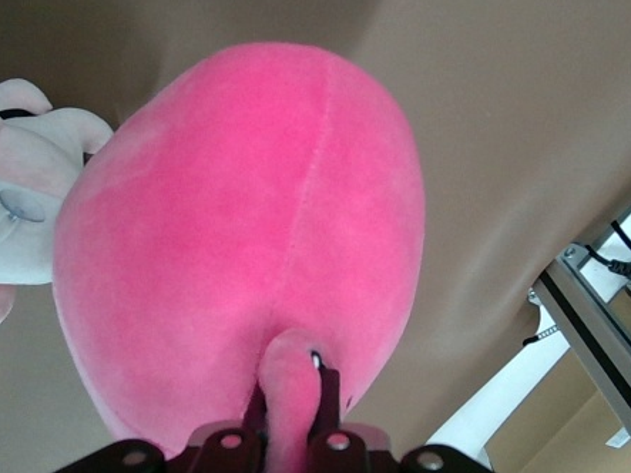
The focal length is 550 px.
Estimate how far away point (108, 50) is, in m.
0.415
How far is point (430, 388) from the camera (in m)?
0.643
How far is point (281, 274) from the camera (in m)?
0.158
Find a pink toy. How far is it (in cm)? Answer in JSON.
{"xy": [241, 231], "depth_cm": 16.2}
